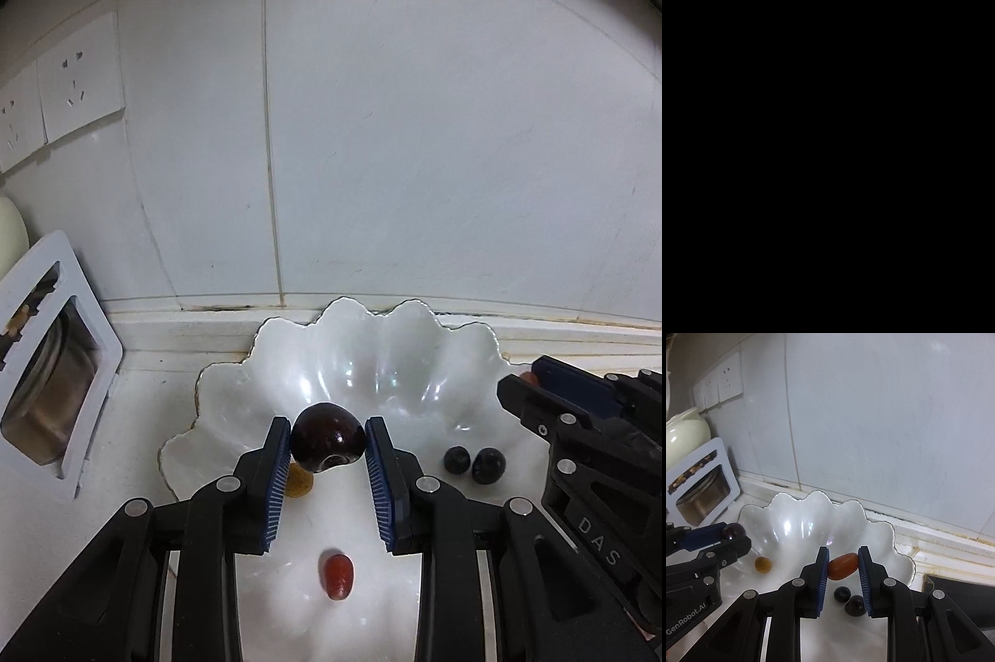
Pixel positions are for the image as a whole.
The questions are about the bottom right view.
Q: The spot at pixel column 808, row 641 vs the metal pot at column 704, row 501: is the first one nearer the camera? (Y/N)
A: Y.
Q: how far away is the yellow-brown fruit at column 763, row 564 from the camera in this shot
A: Roughly 0.213 meters.
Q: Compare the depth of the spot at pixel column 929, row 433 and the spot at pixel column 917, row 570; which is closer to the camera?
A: The spot at pixel column 929, row 433.
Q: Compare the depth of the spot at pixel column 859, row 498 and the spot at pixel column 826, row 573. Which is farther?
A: The spot at pixel column 859, row 498.
